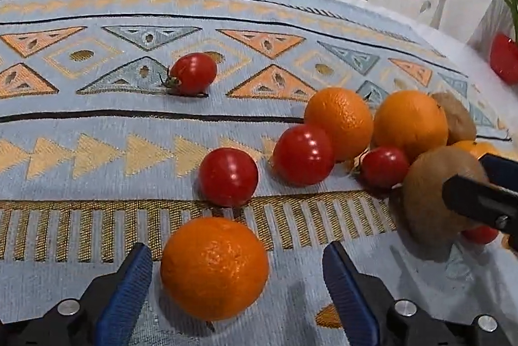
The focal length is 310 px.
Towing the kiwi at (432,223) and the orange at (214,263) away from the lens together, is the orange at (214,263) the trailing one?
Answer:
yes
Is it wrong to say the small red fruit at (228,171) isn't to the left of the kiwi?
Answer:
yes
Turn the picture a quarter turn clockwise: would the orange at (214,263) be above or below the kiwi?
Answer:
above
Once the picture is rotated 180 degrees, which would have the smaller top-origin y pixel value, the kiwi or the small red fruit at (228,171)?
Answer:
the kiwi
